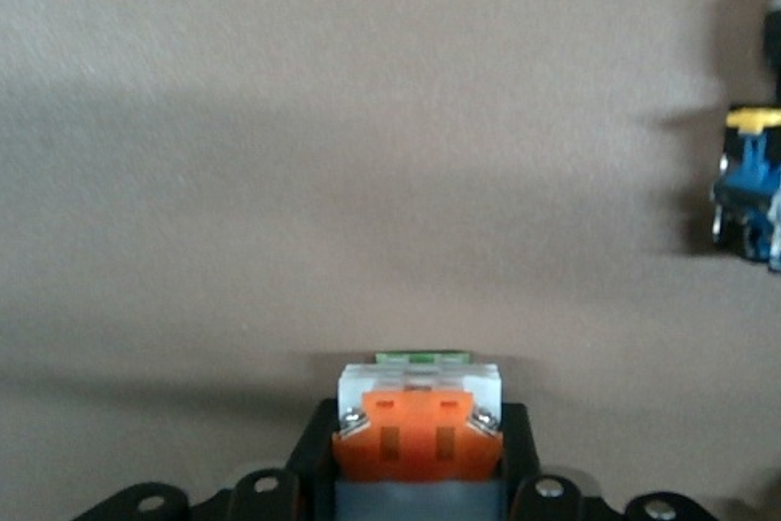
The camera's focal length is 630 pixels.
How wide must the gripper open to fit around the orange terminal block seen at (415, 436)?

2.0 cm

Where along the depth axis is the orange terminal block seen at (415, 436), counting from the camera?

13.5 cm

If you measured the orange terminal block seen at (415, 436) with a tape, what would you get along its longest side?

3.7 cm

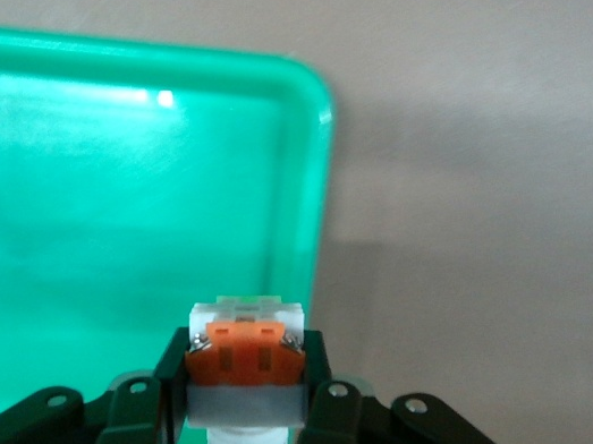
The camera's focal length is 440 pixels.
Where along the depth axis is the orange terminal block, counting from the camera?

12.9 cm

